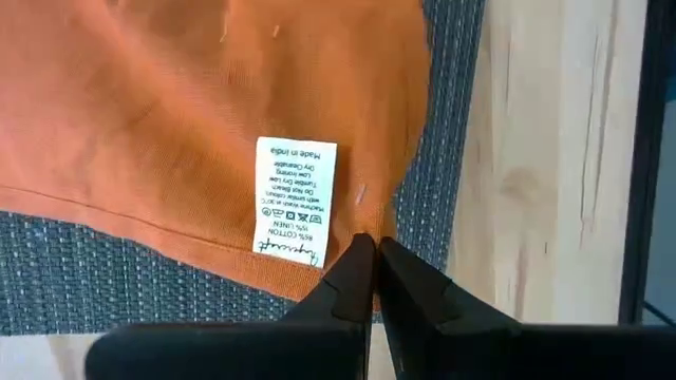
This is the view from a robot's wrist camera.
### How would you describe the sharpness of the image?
Slightly soft, with some blur

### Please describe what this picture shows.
A dark gripper is positioned at the edge of an orange cloth with a white care label, which lies on a dark woven mat on a light wooden surface.

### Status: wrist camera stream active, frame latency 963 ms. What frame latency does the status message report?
The reported frame latency is 963 ms.

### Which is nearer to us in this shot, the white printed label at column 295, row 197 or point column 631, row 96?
the white printed label at column 295, row 197

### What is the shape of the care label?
The care label is rectangular.

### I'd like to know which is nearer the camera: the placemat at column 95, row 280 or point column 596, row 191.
the placemat at column 95, row 280

